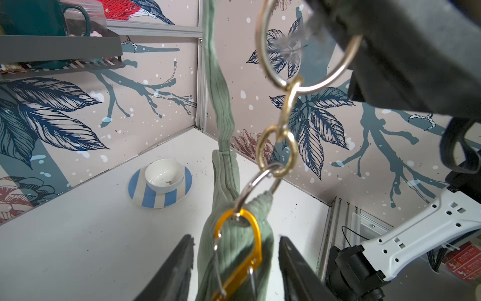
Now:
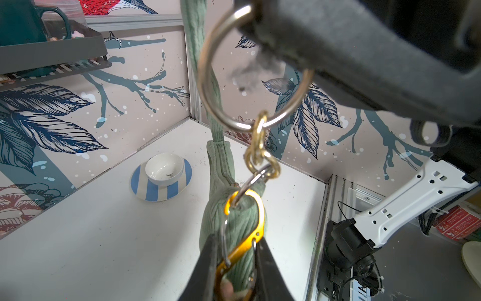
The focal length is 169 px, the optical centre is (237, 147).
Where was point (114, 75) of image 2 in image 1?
[125, 77]
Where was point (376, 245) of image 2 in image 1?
[386, 278]
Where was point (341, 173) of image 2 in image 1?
[345, 197]
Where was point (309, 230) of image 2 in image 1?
[311, 254]
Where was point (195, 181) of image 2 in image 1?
[194, 191]
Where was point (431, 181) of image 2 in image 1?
[448, 212]
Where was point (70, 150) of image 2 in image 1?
[71, 147]
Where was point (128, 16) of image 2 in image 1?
[146, 24]
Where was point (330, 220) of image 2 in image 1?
[333, 246]
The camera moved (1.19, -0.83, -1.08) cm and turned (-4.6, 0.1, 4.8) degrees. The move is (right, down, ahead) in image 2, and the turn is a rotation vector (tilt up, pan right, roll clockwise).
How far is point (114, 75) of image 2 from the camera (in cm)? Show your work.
Same point in image 1: (125, 77)
Lens distortion: small, but non-square pixels can throw off triangulation
Depth: about 57.5 cm
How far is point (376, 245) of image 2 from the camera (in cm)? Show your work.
Same point in image 1: (386, 278)
Lens distortion: small, but non-square pixels can throw off triangulation
Depth: about 34.6 cm
